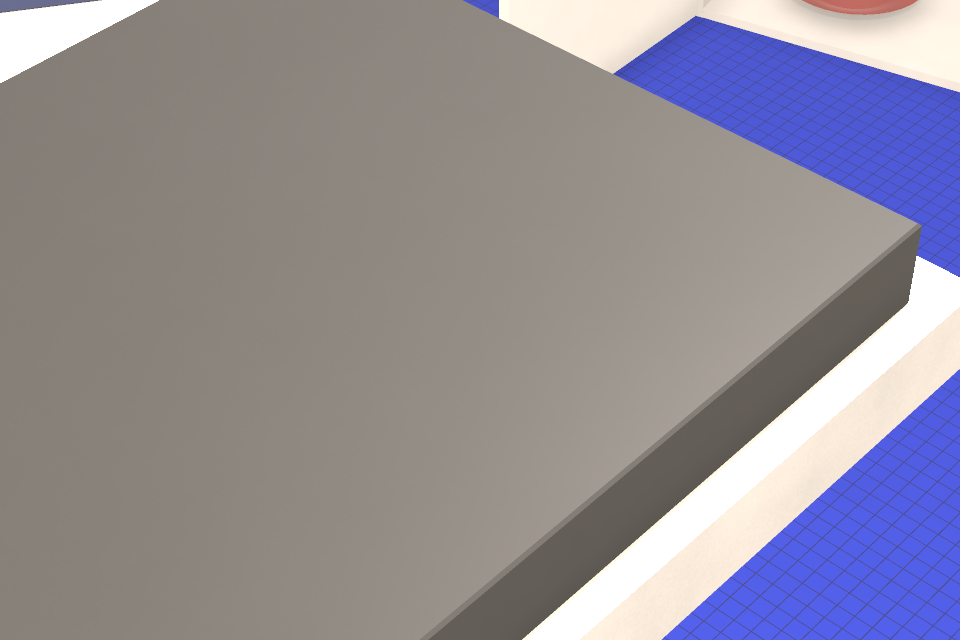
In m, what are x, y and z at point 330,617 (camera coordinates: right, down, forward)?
(-0.029, 0.057, 0.373)

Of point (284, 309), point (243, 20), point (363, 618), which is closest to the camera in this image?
point (363, 618)

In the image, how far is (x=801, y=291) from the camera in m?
0.443

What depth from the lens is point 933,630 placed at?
1565 millimetres

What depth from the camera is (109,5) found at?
1.922 feet

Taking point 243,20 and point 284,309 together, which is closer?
point 284,309

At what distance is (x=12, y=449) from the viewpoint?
408 mm

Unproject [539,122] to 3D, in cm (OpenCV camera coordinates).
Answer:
(1.5, -5.0, 49.4)

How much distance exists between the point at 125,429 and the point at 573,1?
1667 millimetres

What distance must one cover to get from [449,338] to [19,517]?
3.99 inches

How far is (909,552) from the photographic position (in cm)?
162.8

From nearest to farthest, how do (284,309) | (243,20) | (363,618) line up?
(363,618) → (284,309) → (243,20)

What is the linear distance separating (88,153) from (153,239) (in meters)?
0.040

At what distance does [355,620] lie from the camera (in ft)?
1.221

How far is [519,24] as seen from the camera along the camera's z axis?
197.2cm

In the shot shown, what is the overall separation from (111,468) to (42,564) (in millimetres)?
28

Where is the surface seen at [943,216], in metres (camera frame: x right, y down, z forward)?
(0.469, -0.105, 1.966)

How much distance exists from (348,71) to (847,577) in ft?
3.873

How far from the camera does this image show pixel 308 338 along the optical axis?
1.421 ft

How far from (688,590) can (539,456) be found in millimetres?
56

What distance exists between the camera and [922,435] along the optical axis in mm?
1732

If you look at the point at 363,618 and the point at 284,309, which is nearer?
the point at 363,618
